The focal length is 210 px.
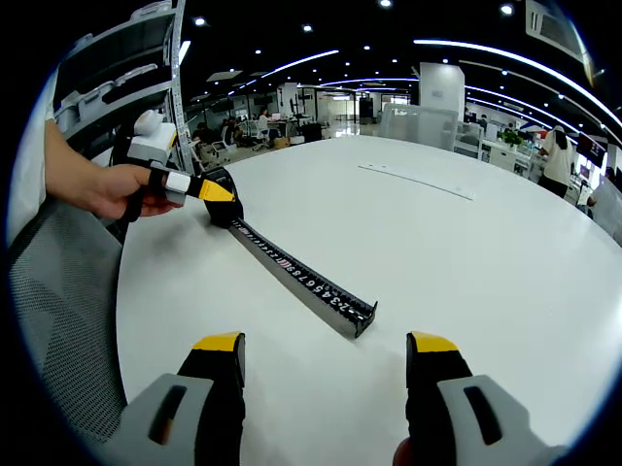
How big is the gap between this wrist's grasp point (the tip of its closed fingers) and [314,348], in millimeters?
27

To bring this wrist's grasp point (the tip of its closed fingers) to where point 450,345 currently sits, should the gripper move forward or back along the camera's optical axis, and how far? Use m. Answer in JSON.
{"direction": "back", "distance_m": 0.048}

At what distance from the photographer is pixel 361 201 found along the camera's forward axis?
336mm

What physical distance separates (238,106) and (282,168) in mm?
6237

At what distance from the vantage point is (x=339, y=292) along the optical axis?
0.166 meters

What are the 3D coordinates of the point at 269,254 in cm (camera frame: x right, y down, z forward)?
(-5.4, 1.8, 21.8)

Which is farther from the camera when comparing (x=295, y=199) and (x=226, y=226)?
(x=295, y=199)

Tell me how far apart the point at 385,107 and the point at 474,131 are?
2.029 meters

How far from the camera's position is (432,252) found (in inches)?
8.64

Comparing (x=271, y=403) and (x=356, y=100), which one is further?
(x=356, y=100)

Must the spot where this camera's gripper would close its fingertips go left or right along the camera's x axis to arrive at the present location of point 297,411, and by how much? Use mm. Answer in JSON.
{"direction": "left", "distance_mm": 18}

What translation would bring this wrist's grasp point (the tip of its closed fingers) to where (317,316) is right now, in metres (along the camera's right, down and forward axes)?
(-0.006, 0.004, 0.039)

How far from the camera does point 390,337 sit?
0.467 feet

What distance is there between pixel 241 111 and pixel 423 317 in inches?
264.33

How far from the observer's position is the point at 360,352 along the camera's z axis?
134 millimetres

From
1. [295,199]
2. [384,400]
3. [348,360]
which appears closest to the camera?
[384,400]

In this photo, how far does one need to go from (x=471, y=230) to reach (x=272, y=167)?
511mm

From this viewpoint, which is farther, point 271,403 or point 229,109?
point 229,109

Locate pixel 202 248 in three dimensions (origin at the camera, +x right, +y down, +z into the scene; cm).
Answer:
(-16.3, 1.4, 25.4)

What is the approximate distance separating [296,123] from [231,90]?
8.534 ft

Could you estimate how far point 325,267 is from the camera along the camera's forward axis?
8.41 inches

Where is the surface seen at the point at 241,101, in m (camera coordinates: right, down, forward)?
(-2.356, -4.122, 4.892)

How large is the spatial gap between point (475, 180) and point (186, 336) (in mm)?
685

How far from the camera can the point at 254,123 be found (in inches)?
177.03

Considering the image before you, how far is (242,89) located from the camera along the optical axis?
468.4 centimetres

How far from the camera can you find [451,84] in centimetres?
327.5

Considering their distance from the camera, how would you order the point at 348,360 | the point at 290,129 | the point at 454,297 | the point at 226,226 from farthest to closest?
1. the point at 290,129
2. the point at 226,226
3. the point at 454,297
4. the point at 348,360
